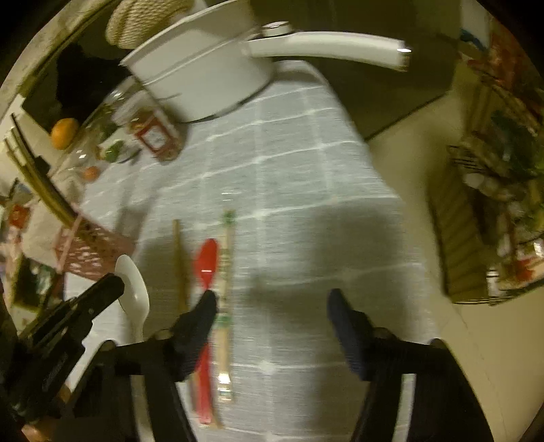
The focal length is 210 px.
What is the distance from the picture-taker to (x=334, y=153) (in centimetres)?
20.0

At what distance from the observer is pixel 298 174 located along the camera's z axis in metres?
0.204

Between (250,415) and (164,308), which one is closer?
(250,415)

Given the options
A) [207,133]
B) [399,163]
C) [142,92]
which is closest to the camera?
[142,92]

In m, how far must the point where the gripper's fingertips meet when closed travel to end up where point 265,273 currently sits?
0.050

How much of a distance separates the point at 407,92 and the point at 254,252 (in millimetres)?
725

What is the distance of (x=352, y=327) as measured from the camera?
7.8cm

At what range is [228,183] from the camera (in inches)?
8.94

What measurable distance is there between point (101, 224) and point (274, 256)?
1.083ft

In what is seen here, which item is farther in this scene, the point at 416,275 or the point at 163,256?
the point at 163,256

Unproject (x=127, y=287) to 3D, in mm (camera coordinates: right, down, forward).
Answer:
(-117, 38, 135)

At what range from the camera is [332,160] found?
0.198m

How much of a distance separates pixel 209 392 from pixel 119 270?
132mm

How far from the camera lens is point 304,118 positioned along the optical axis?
0.231 meters

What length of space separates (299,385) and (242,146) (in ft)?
0.859

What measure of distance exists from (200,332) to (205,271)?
0.113 meters

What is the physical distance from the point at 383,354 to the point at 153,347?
8.7cm

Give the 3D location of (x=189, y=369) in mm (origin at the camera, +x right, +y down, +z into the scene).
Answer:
(-34, 52, 68)

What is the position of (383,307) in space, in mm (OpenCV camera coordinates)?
(84, 53, 140)

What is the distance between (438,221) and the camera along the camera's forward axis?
0.386 meters

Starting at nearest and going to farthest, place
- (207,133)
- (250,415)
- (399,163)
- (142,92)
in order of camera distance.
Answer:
1. (250,415)
2. (142,92)
3. (207,133)
4. (399,163)

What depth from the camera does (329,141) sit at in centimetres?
20.7

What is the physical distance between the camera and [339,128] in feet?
0.688

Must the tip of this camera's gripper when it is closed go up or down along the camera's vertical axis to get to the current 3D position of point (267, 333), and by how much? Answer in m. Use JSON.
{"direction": "down", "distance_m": 0.040}

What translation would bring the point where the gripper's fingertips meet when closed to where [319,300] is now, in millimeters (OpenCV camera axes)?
(35, 12, 28)

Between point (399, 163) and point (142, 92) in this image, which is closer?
point (142, 92)

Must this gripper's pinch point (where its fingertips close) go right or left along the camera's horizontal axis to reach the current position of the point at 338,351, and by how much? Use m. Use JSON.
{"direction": "right", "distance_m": 0.048}
